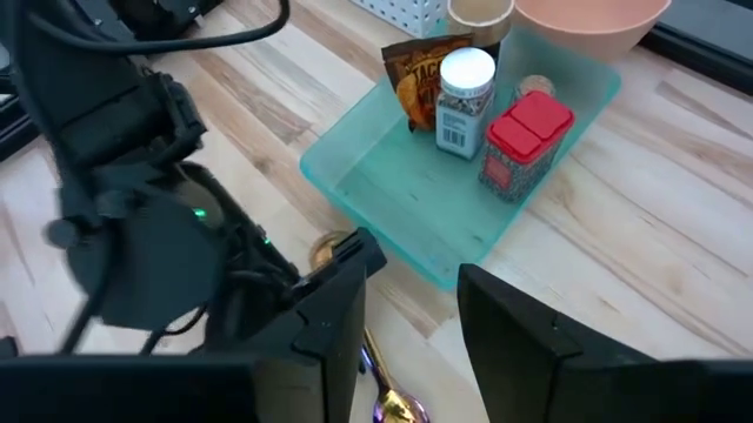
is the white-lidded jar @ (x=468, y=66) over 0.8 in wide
yes

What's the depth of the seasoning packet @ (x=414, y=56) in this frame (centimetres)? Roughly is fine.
I'd estimate 33 cm.

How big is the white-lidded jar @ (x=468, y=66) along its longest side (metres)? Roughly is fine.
It's 0.10 m long.

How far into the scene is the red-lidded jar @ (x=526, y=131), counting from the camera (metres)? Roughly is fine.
That's 0.31 m.

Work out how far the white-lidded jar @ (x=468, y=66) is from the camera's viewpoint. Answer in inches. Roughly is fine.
About 12 in from the camera.

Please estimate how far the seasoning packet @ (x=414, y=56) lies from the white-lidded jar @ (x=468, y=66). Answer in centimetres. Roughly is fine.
~5 cm

